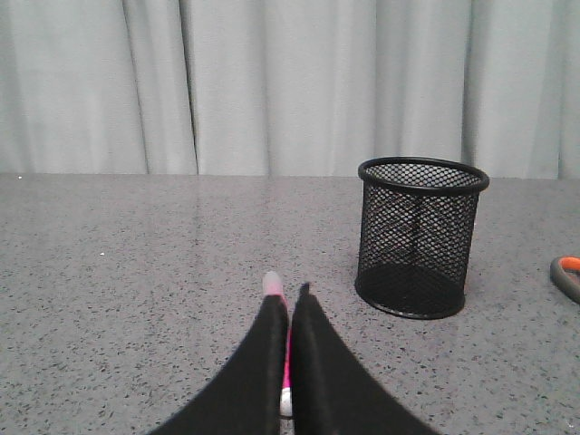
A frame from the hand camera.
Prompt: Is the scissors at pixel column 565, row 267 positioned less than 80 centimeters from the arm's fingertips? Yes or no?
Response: Yes

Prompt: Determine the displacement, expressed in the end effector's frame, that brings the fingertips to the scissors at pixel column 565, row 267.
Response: Right by 23.3 centimeters, then down by 11.4 centimeters, then forward by 23.4 centimeters

